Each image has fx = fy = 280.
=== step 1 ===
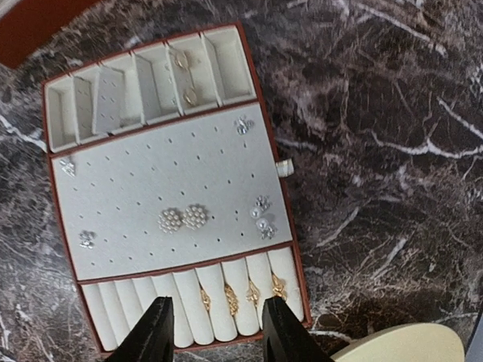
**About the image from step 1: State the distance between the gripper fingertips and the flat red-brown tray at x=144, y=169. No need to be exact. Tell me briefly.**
The flat red-brown tray at x=144, y=169 is located 4 inches from the end effector's fingertips.

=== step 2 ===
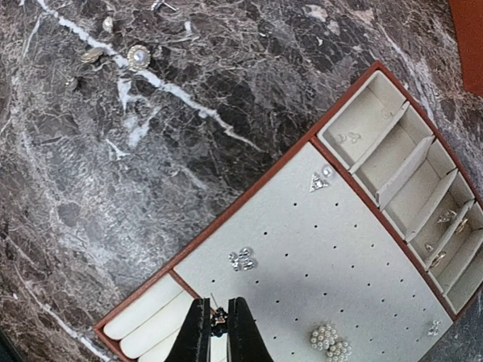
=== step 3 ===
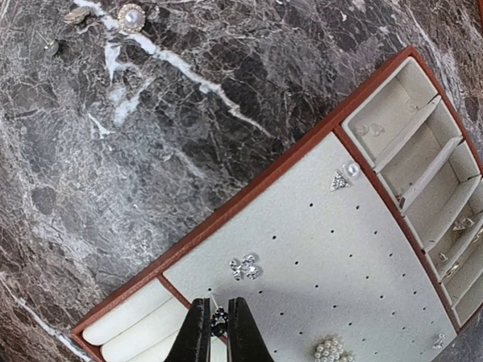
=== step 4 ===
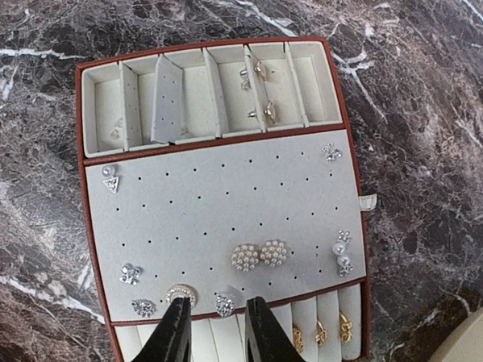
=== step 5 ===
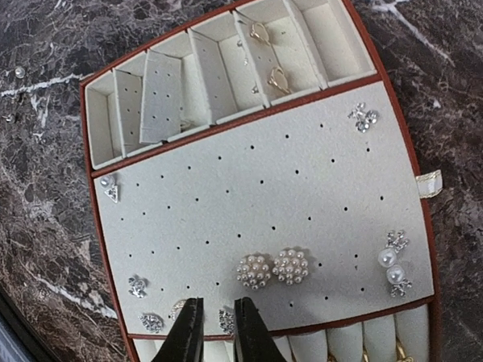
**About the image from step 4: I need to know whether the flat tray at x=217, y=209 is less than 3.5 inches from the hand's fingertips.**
yes

